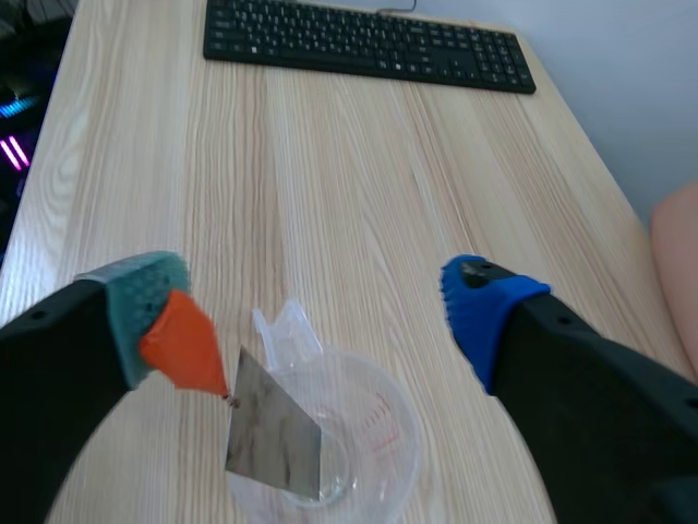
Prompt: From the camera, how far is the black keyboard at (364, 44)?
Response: ~52.0 centimetres

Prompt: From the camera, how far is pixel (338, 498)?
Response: ~26.5 centimetres

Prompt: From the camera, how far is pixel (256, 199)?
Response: ~37.8 centimetres

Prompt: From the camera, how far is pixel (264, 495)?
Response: ~25.8 centimetres

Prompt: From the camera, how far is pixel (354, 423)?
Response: ~27.9 centimetres

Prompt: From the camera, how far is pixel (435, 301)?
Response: ~35.8 centimetres

